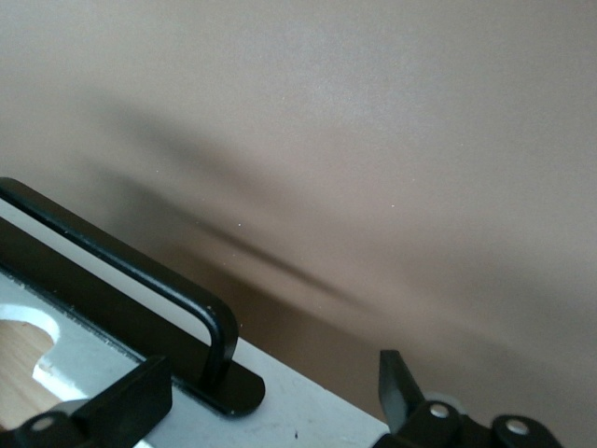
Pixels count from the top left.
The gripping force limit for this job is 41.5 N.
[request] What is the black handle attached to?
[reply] The pale flat panel
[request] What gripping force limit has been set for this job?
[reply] The gripping force limit is 41.5 N.
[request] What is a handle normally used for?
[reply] It is used for gripping something so it can be pulled, lifted or carried.
[request] Is it the case that the white panel at (308,414) lies farther from the camera than the spot at (504,108)?
[reply] no
[request] Please report the distance between the lens and the spot at (279,233). (Unit: meters)
[reply] roughly 0.298m
[request] does the camera sit more than 0.68m from the spot at (251,95)
[reply] no
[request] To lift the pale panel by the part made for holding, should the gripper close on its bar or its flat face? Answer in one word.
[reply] Bar
[request] Please determine how far apart the spot at (373,117) and the handle at (122,266) are. (Unit: meters)
[reply] roughly 0.194m
